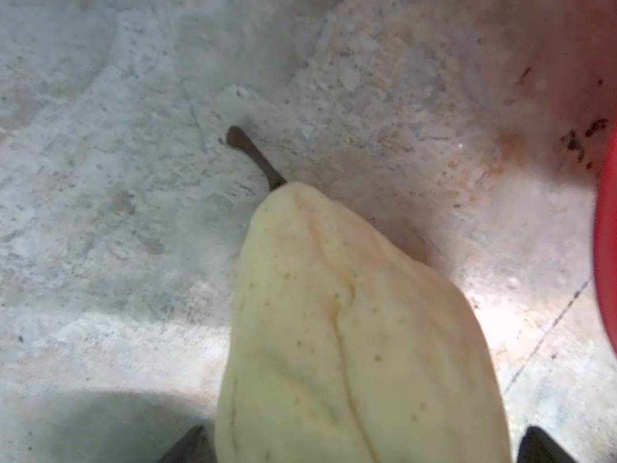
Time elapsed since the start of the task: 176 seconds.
Give the end-effector-frame move to the cream pear at [358, 375], all three parts. Use millimeters. A rough figure will do. Format: JSON Count right and up and forward as positive.
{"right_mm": 0, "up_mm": 35, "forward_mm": -12}
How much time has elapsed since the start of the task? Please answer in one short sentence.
The elapsed time is 176 seconds.
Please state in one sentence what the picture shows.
The picture shows a pale yellow pear with a brown stem on a worn, greyish surface, with the dark tips of a gripper at the bottom edge and part of another object at the right edge.
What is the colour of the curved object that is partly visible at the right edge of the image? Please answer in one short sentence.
The object is red.
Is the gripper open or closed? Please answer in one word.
Open
